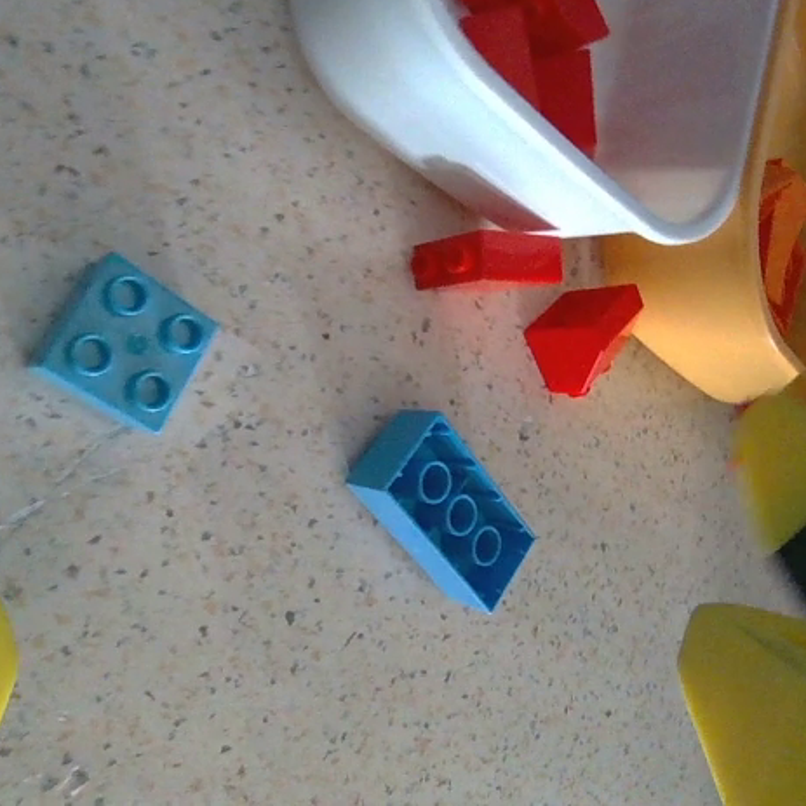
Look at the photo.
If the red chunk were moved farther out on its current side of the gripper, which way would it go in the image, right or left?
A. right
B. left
A
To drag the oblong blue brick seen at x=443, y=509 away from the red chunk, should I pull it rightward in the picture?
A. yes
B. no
B
